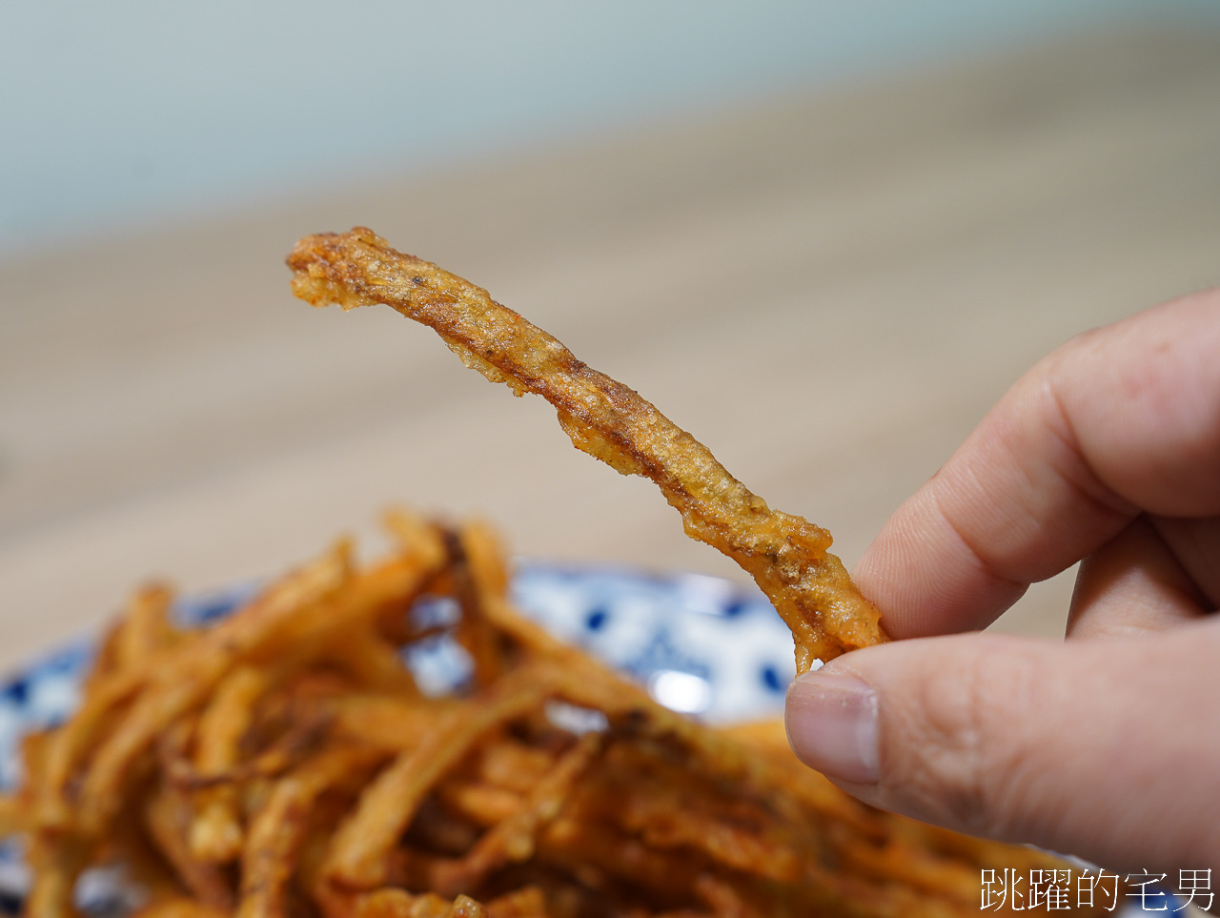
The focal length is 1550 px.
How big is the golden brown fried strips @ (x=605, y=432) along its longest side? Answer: approximately 2.8 in
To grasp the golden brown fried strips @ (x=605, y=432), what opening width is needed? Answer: approximately 0.3 in
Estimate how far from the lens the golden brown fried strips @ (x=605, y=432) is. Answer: approximately 6.0 in
